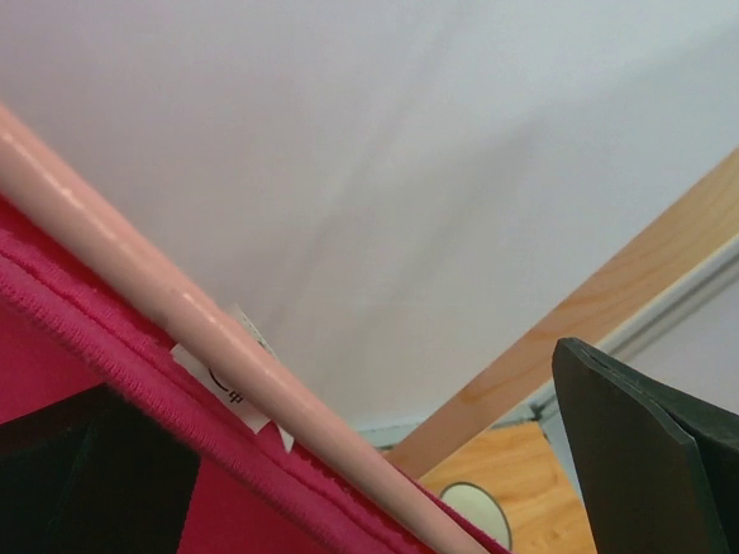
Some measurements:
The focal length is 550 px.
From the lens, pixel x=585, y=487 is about 11.9 cm away.
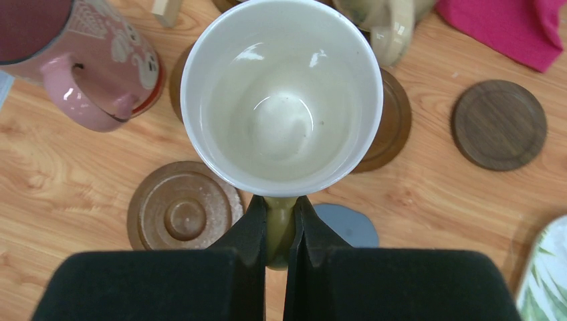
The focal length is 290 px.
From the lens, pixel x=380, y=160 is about 27.2 cm away.
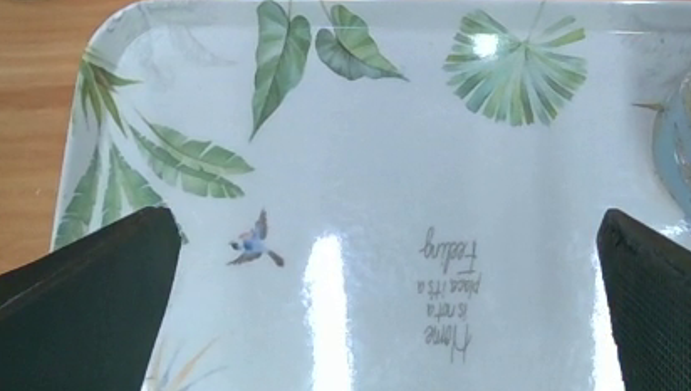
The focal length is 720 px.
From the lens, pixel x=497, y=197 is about 35.4 cm away.
